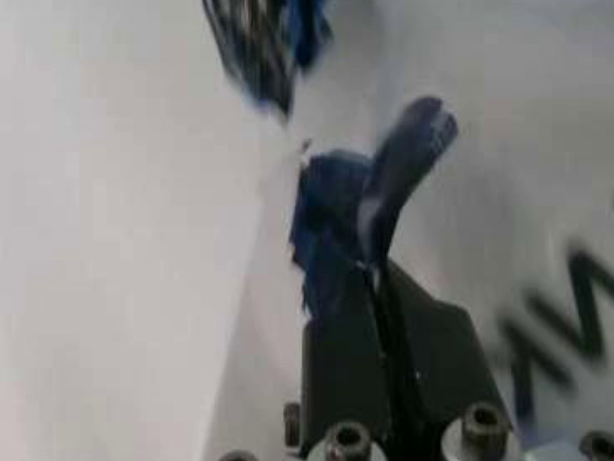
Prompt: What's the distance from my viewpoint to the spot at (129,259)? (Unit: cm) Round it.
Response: approximately 30 centimeters

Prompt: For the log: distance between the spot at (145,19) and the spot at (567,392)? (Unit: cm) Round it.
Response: approximately 20 centimeters

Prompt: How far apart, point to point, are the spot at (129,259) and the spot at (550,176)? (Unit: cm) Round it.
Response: approximately 22 centimeters

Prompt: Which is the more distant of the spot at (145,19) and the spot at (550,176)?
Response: the spot at (145,19)

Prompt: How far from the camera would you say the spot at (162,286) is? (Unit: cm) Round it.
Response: approximately 28 centimeters

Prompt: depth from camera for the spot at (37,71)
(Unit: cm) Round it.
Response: approximately 32 centimeters

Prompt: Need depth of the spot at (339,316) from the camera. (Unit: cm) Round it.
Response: approximately 12 centimeters

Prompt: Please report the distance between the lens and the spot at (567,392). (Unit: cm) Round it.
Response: approximately 16 centimeters

